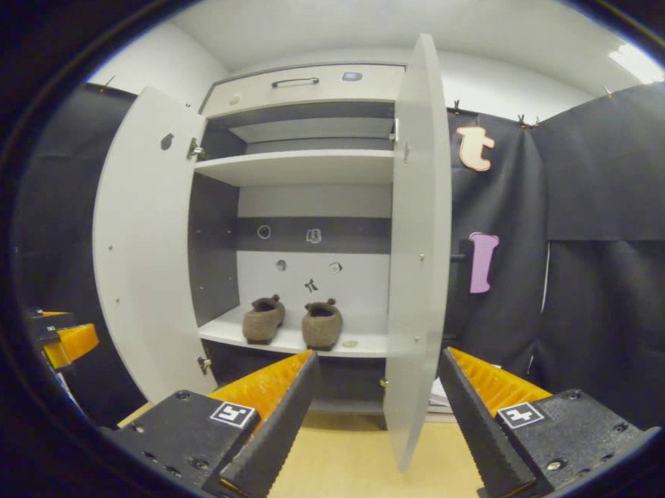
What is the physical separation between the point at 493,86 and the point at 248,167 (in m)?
1.564

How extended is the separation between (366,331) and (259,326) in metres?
0.273

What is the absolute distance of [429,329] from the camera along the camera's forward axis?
201 millimetres

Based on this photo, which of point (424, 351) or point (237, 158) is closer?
point (424, 351)

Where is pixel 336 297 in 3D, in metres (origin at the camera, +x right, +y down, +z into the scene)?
(0.009, 0.174, 0.759)

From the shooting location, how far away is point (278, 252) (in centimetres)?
77.8

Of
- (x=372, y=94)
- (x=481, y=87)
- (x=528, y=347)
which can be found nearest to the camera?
(x=372, y=94)

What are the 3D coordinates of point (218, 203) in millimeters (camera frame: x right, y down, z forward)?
(-339, -152, 655)

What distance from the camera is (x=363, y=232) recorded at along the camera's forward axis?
0.744 meters

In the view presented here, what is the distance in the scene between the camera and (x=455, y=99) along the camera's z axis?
3.227 feet

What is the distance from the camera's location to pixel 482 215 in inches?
36.94

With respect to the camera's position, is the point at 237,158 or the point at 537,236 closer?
the point at 237,158

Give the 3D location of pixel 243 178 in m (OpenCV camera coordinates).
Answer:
(-0.265, -0.228, 0.652)

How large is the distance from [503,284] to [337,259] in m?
0.791

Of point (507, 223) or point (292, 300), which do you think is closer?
point (292, 300)

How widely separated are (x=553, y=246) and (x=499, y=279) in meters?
0.350

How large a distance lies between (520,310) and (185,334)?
1.314 m

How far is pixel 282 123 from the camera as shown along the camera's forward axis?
598mm

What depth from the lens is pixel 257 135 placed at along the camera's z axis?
67.8 centimetres

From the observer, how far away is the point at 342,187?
749 millimetres

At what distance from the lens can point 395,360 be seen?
35.7 centimetres

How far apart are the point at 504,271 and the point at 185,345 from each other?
1225 mm

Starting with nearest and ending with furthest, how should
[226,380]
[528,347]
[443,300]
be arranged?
[443,300] → [226,380] → [528,347]
